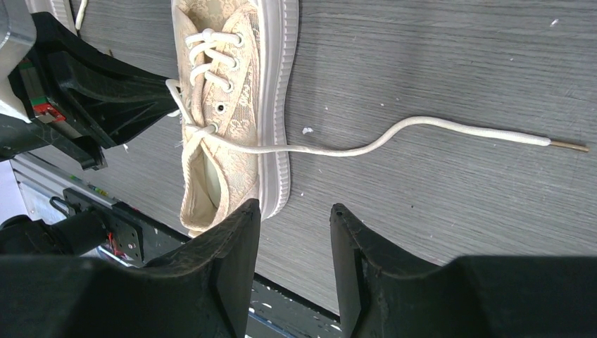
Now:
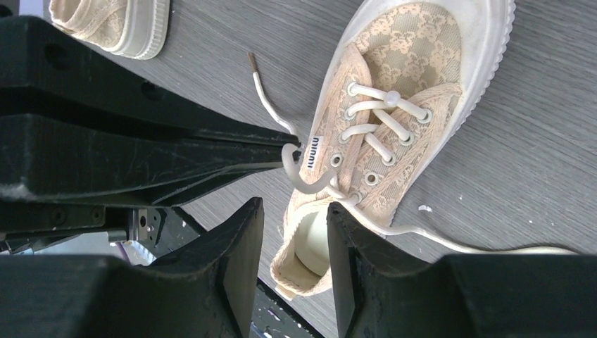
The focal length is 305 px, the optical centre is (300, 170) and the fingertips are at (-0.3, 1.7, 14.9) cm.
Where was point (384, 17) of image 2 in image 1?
out of view
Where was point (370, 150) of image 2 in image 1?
[211, 84]
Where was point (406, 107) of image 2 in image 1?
[220, 37]
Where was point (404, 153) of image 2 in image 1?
[236, 77]
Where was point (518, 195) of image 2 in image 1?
[363, 85]
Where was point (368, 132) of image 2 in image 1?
[205, 71]
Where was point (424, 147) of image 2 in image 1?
[248, 66]
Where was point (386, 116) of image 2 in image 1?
[211, 51]
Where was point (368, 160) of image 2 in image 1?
[213, 94]
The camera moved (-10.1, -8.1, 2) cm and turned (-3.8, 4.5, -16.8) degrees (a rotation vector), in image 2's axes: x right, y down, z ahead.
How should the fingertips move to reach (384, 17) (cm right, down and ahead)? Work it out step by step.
Same point in image 1: out of view, so can't triangulate
Depth by eye: about 17.5 cm
Right of the camera = (x - centre x) * depth / focal length = (384 - 300) * 17.5 / 305 = 4.8 cm
Down from the camera = (y - centre y) * depth / focal length = (17 - 170) * 17.5 / 305 = -8.8 cm
Offset = (right, down, depth) - fingertips = (4.8, -8.8, 17.5) - (-0.3, 1.7, 14.9) = (5.1, -10.5, 2.6) cm
Would closing now pinch that exact spot? no
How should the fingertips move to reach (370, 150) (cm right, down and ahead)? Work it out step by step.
Same point in image 1: (211, 84)
Lens distortion: small
With the camera's turn undone = (211, 84) rotated by (3.8, -4.5, 16.8) degrees = (216, 33)
Parallax in x = 216 - 370 = -154 px
Pixels from centre = 216 - 300 = -84 px
Depth = (focal length * move right - pixels from centre * move ahead) / parallax = (305 * (-10.1) - (-84) * 2) / (-154) = (-3080.5 - (-168)) / (-154) = -2912.5 / (-154) = 18.9 cm
Right of the camera = (x - centre x) * depth / focal length = (370 - 300) * 18.9 / 305 = 4.3 cm
Down from the camera = (y - centre y) * depth / focal length = (150 - 170) * 18.9 / 305 = -1.2 cm
Offset = (right, down, depth) - fingertips = (4.3, -1.2, 18.9) - (-0.3, 1.7, 14.9) = (4.6, -2.9, 4.0) cm
Would closing now pinch that exact spot? no
